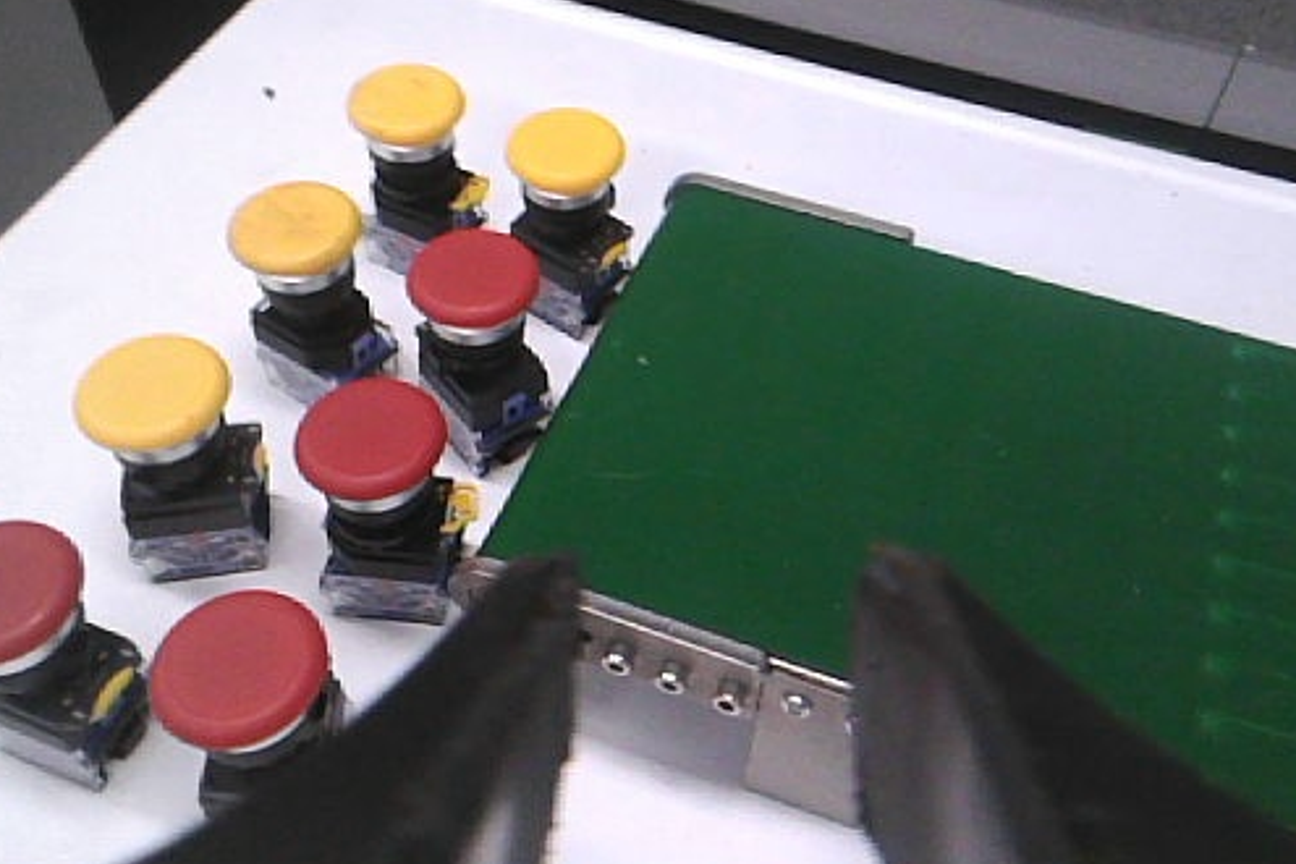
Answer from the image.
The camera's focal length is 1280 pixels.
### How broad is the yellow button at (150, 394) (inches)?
Approx. 1.5in.

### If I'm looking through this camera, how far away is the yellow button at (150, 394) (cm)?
Approx. 33.5cm.

